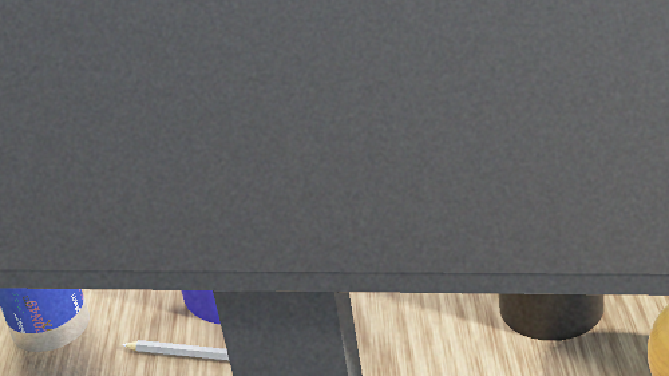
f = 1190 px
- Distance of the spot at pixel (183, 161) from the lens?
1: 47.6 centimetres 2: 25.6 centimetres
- 1
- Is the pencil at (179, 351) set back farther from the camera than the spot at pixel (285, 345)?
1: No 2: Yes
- 2
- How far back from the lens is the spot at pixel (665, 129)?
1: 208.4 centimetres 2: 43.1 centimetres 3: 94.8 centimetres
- 2
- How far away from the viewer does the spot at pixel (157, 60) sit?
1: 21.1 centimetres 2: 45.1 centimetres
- 2
